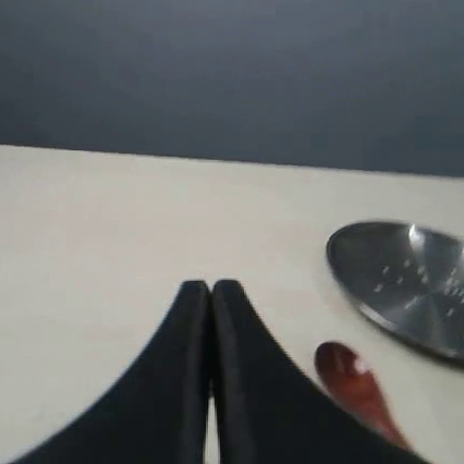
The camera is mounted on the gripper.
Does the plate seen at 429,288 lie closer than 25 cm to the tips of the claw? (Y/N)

N

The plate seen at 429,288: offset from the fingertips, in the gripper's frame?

right by 21.1 cm, down by 20.3 cm and forward by 33.9 cm

